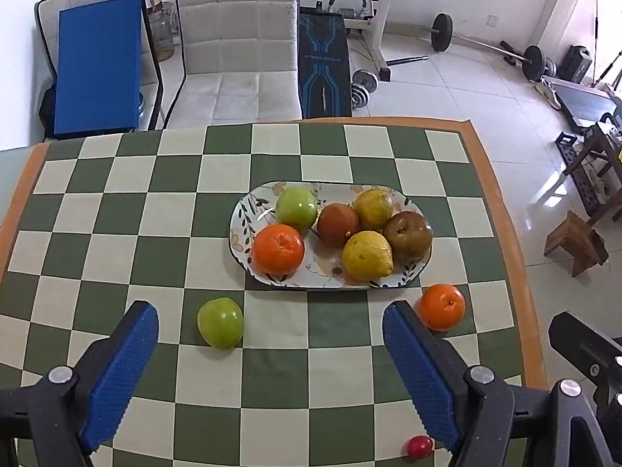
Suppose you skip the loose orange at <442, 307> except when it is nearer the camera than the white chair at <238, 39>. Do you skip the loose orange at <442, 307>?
no

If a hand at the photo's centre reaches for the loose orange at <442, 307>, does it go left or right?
right

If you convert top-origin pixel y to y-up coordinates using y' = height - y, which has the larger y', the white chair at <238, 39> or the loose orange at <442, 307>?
the white chair

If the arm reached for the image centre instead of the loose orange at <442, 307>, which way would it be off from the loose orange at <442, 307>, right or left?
left

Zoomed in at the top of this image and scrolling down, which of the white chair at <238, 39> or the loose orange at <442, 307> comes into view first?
the white chair

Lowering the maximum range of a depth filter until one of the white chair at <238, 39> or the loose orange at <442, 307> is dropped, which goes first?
the white chair

